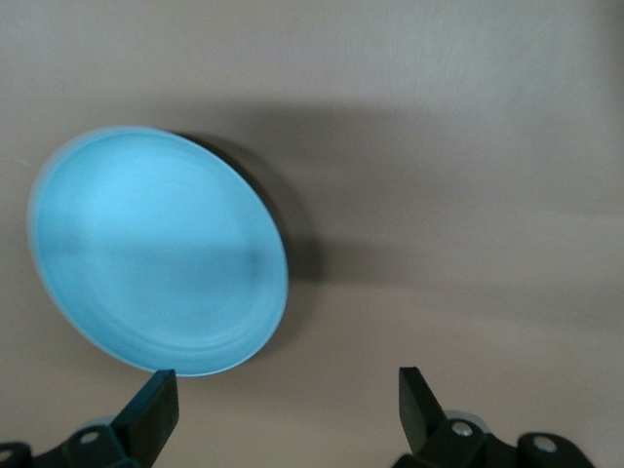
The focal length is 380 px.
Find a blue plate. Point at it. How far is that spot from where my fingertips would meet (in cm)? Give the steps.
Where the fingertips would meet: pixel (289, 372), depth ≈ 16.4 cm
Blue plate: pixel (156, 249), depth ≈ 30.3 cm
Forward = object depth − fingertip depth = 30.3 − 16.4 = 13.9 cm
Right of the fingertips ≈ -11.7 cm
Down from the fingertips ≈ -4.9 cm
Total distance = √(forward² + right² + down²) = √(13.9² + (-11.7)² + (-4.9)²) = 18.8 cm
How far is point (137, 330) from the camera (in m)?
0.329
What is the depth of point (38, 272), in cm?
33.2
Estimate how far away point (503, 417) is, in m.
0.315
